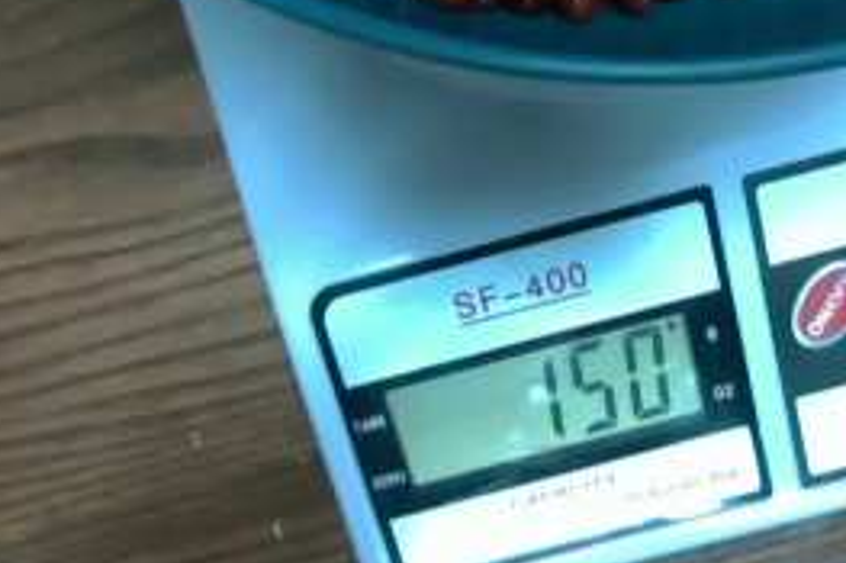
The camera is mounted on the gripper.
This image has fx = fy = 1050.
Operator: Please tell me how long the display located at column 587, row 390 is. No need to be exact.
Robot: approx. 2 inches
